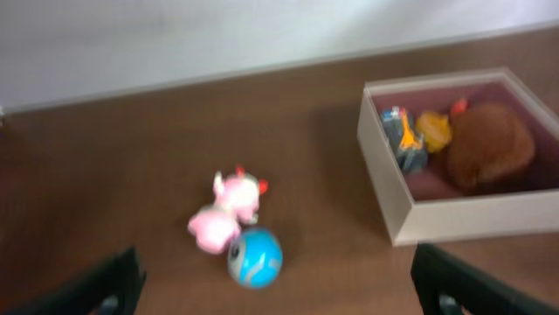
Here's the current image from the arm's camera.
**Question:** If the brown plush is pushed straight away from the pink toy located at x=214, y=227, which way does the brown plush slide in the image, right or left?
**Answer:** Right.

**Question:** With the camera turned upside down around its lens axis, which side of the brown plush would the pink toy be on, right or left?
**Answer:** Right.

